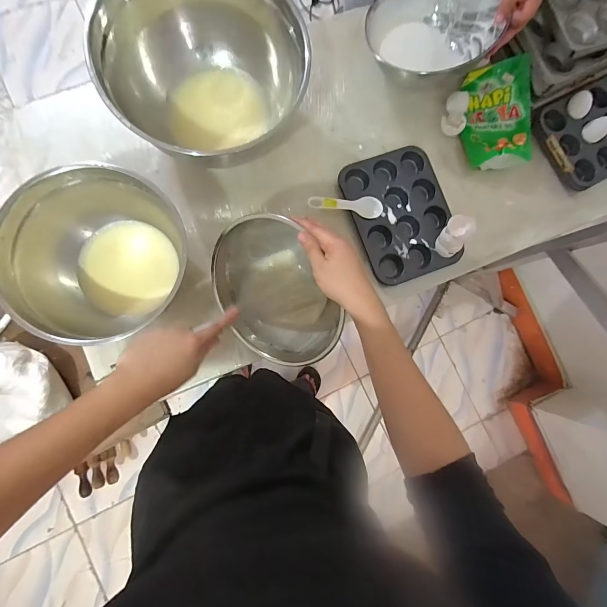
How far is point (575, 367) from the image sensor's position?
44.42 inches

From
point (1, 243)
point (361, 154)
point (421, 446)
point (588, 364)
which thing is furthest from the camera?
point (588, 364)

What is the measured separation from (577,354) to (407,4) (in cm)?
116.3

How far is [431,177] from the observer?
0.632 m

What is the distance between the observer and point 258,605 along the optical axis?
0.270 m

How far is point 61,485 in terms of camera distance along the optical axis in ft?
3.820

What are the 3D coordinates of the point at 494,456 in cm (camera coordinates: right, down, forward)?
(81.1, 65.2, 134.7)

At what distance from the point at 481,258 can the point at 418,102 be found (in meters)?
0.342

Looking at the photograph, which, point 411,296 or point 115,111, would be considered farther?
point 411,296

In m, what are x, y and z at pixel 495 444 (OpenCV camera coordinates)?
(0.812, 0.597, 1.342)

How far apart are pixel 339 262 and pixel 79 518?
143.3cm

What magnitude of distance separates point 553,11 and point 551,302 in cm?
86.3

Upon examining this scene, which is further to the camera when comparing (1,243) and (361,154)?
(361,154)

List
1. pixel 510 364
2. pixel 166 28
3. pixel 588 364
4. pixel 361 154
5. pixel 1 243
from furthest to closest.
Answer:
pixel 510 364 > pixel 588 364 > pixel 361 154 > pixel 166 28 > pixel 1 243

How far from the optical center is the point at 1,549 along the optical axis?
1.138 m

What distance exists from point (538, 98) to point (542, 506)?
4.793 ft

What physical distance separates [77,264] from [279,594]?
55.8cm

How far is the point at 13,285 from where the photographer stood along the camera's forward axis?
44.4cm

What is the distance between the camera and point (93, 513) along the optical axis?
115.6 cm

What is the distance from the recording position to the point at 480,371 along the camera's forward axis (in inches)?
53.05

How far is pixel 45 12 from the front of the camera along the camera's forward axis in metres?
1.310

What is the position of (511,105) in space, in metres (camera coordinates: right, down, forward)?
(0.422, -0.402, 0.643)

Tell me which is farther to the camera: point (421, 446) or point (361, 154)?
point (361, 154)
